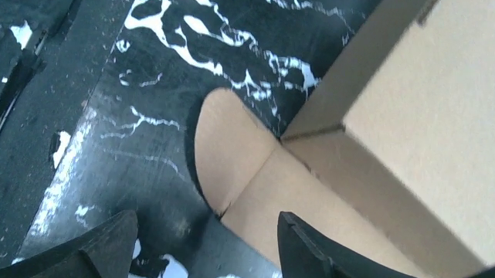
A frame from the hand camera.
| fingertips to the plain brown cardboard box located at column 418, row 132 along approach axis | 26 mm |
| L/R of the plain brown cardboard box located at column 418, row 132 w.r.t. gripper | Right |
